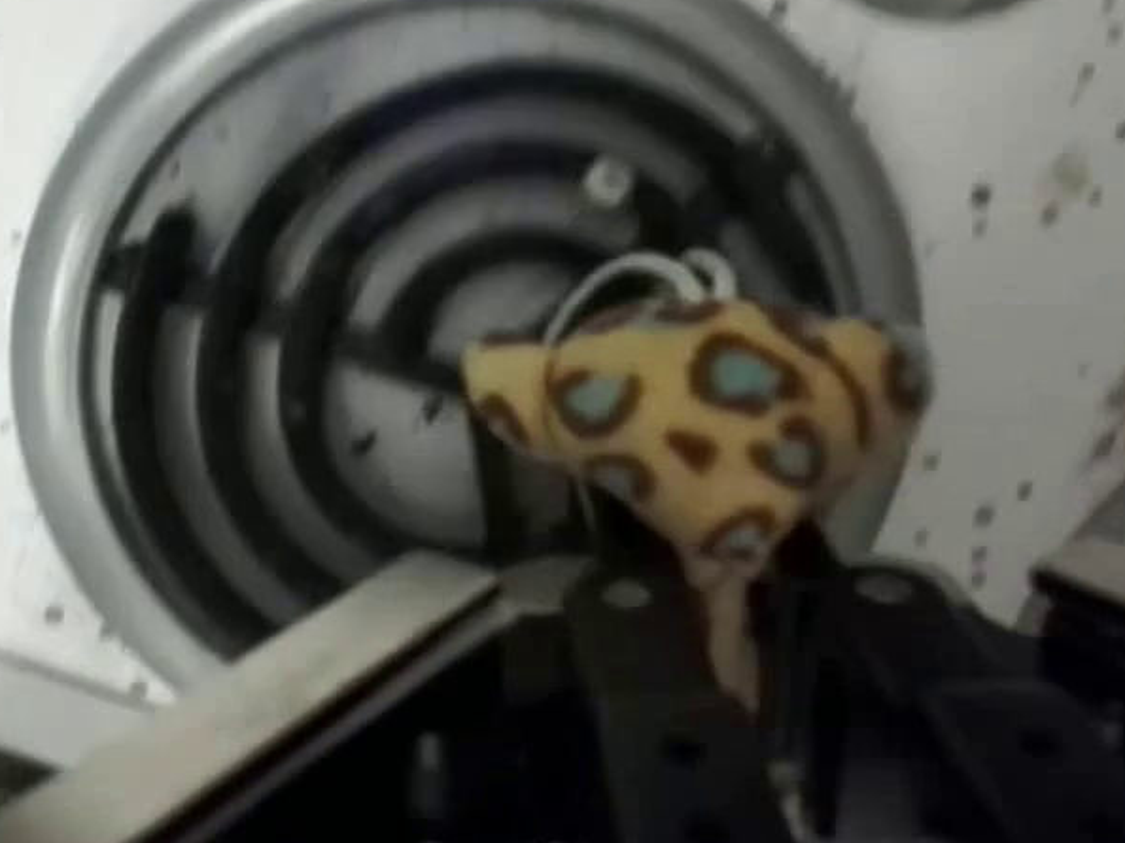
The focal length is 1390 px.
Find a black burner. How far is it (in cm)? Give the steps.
Location: (318, 259)
Edge pixels: (114, 429), (812, 210)
Apparent span = √((812 - 114)² + (429 - 210)²) = 732 px
True span ≈ 10.8 cm
Distance = focal length · true span / apparent span = 1390 · 10.8 / 732 = 20.5 cm
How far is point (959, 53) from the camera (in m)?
0.21
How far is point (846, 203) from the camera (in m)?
0.21
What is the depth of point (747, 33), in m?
0.20
